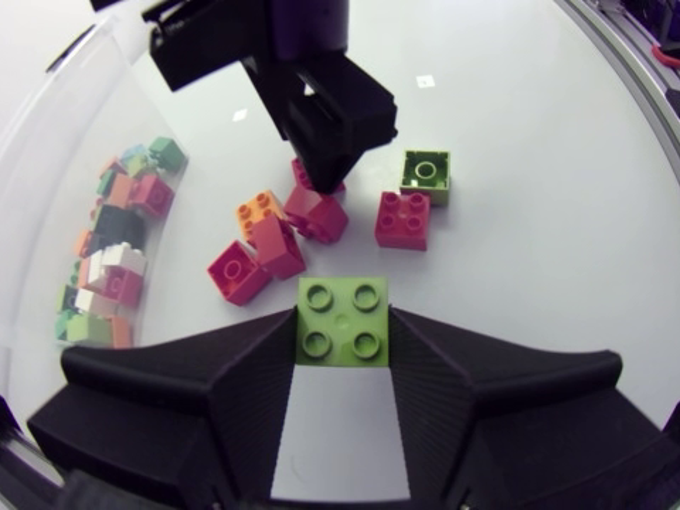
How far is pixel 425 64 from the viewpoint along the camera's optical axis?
268 millimetres

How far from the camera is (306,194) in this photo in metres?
0.202

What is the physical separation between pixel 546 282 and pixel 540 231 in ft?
0.114

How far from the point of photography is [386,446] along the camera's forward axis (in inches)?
6.30

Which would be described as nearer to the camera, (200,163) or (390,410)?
(390,410)

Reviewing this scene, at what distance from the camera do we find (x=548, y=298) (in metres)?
0.164

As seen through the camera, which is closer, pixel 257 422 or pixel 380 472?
pixel 257 422

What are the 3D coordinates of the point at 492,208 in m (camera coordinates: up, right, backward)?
(0.029, 0.102, -0.196)

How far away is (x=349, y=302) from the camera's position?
0.104 metres

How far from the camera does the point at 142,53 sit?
618 mm

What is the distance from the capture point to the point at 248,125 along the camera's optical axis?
30.0 cm

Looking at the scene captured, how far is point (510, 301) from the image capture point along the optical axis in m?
0.172

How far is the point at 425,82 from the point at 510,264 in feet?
0.604

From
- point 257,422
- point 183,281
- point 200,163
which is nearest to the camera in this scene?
point 257,422

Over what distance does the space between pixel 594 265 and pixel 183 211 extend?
0.337 meters

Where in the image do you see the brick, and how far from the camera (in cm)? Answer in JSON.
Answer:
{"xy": [342, 319], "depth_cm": 10.4}

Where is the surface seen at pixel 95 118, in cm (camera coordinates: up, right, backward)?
(10.0, -18.9, -17.7)
